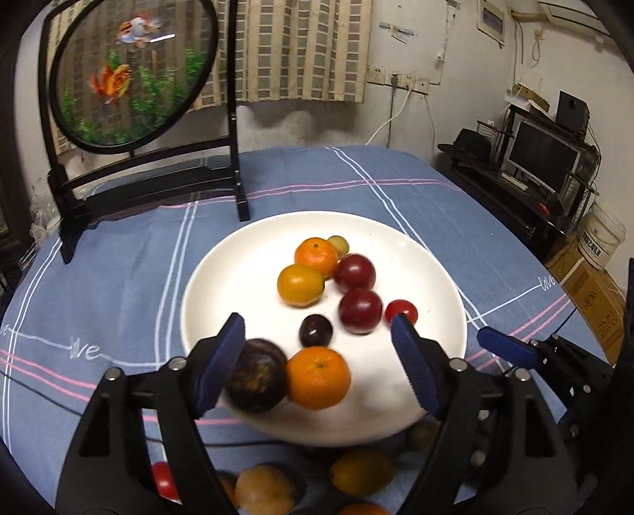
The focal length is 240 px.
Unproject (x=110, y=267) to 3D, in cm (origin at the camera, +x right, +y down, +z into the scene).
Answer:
(-27.5, 2.2, 23.8)

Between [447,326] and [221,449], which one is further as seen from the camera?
[447,326]

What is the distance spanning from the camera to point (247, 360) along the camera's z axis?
128 millimetres

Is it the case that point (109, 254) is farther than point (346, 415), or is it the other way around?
point (109, 254)

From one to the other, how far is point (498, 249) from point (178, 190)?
1.668ft

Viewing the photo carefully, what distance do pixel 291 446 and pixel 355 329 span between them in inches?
4.27

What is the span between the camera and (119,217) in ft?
1.06

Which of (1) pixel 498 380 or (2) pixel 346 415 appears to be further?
(2) pixel 346 415

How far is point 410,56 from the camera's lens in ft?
2.58

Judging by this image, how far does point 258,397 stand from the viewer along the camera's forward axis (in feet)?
0.40

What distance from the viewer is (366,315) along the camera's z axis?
0.609 feet

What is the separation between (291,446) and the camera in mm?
131

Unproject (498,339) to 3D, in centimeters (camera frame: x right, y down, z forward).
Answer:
(13.2, 6.4, 13.2)

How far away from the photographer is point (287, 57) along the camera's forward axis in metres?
0.68

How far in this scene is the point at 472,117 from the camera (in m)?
1.03

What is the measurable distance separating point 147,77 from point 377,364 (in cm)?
44.4

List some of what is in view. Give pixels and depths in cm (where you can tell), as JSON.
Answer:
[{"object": "large brown fruit", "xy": [258, 380], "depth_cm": 12.3}, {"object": "black-framed goldfish screen", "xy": [135, 79]}, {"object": "small dark plum", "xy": [315, 330], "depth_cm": 17.7}, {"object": "monitor", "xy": [543, 155]}, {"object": "orange", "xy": [319, 376], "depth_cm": 13.6}, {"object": "white plate", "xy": [246, 277], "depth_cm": 24.1}]
